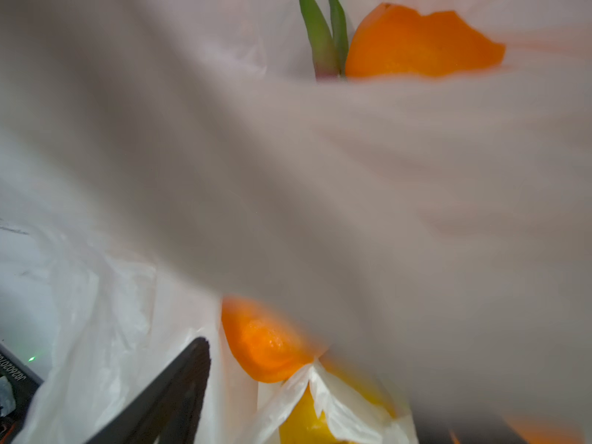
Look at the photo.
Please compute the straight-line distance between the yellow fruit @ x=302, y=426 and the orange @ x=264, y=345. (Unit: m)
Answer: 0.047
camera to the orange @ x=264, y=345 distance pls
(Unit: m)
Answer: 0.146
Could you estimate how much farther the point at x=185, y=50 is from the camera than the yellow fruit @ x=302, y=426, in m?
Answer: 0.057
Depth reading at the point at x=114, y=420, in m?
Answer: 0.063
